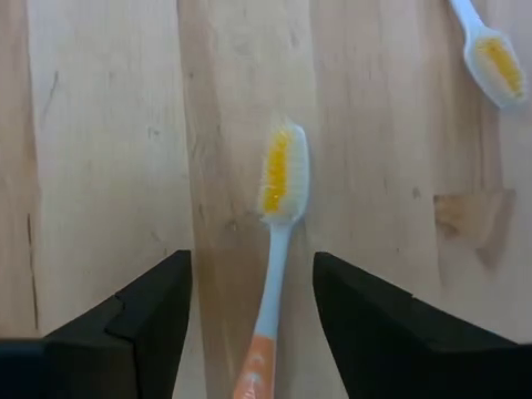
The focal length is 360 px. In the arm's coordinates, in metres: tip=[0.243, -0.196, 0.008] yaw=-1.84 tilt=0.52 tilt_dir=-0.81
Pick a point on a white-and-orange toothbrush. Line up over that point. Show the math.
White-and-orange toothbrush: pixel (274, 239)
Spot straight below the gripper: (246, 263)
Offset right in the image ≈ 0.010 m
Offset up in the image ≈ 0.007 m
Image right, in the arm's axes = (cos(yaw), sin(yaw)) = (cos(-1.84), sin(-1.84)) = (-0.266, -0.964)
Image up, in the arm's axes = (-sin(yaw), cos(yaw)) = (0.964, -0.266)
Move = offset right · image right + offset up · image up = 0.010 · (-0.266, -0.964) + 0.007 · (0.964, -0.266) = (0.004, -0.012) m
Goal = tip + move = (0.243, -0.196) + (0.004, -0.012) = (0.247, -0.208) m
Distance to move = √(0.004² + (-0.012)²) = 0.013 m
Lined up already (within 0.02 m)? 0.013 < 0.02, so yes
